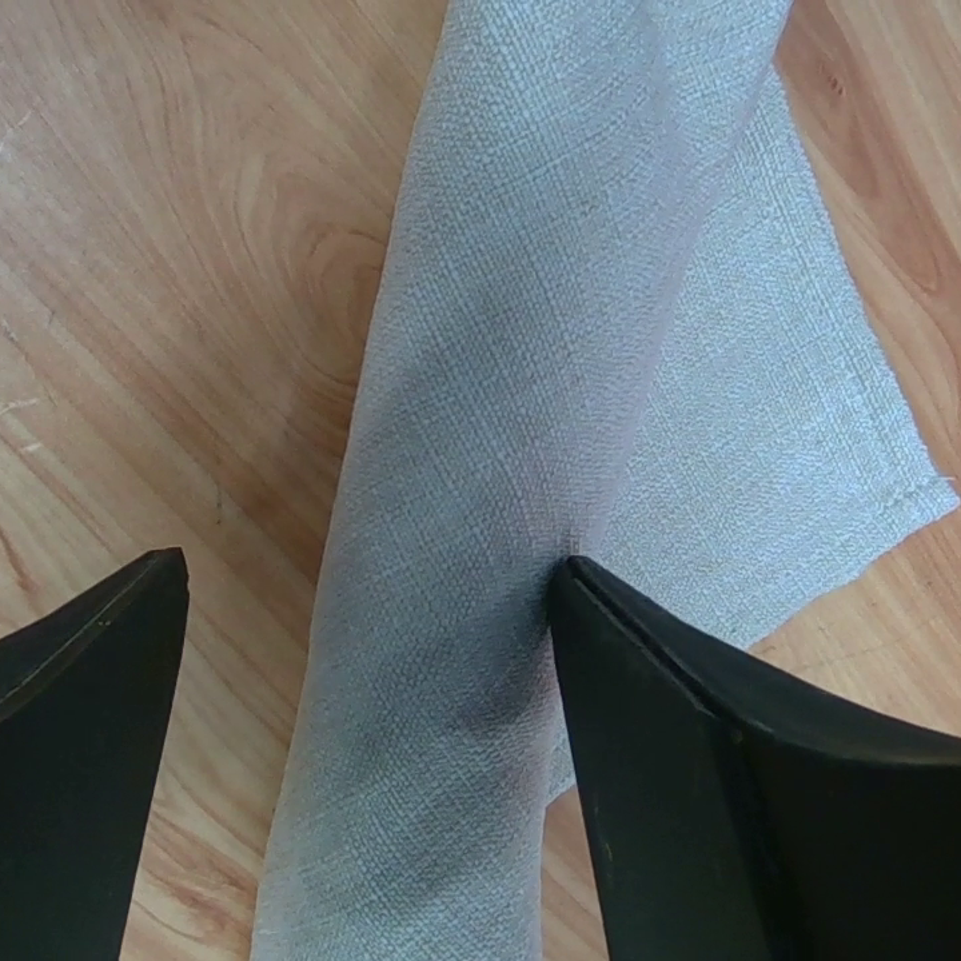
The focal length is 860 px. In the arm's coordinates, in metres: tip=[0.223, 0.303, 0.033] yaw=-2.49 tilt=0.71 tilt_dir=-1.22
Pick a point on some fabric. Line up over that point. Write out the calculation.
Fabric: at (629, 405)
Where the gripper would land: (363, 576)
Offset right in the picture ~ 0.050 m
Offset up in the picture ~ 0.027 m
Picture right, in the arm's axes = (cos(yaw), sin(yaw)) = (cos(-2.49), sin(-2.49)) = (-0.795, -0.606)
Picture up, in the arm's axes = (-sin(yaw), cos(yaw)) = (0.606, -0.795)
Move = offset right * picture right + offset up * picture up = 0.050 * (-0.795, -0.606) + 0.027 * (0.606, -0.795) = (-0.023, -0.052) m
New position = tip + move = (0.223, 0.303) + (-0.023, -0.052) = (0.200, 0.251) m
Length of the move = sqrt((-0.023)**2 + (-0.052)**2) = 0.057 m
Already lined up (within 0.02 m)? 0.057 >= 0.02, so no
